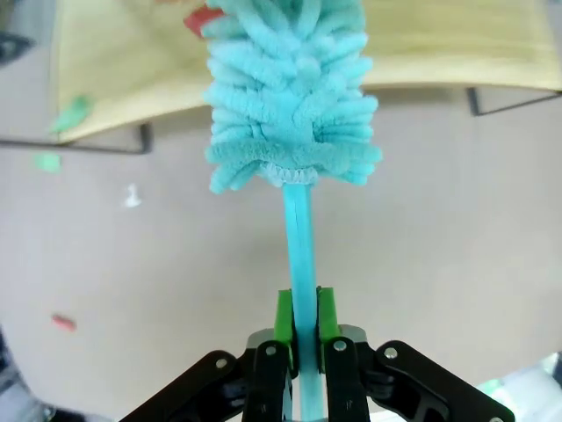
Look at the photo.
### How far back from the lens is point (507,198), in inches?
13.5

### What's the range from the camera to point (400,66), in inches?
6.9

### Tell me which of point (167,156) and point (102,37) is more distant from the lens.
point (167,156)

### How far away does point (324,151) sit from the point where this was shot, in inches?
4.9

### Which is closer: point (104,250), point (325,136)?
point (325,136)

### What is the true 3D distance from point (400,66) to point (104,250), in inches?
15.1

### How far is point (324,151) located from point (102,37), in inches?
7.2

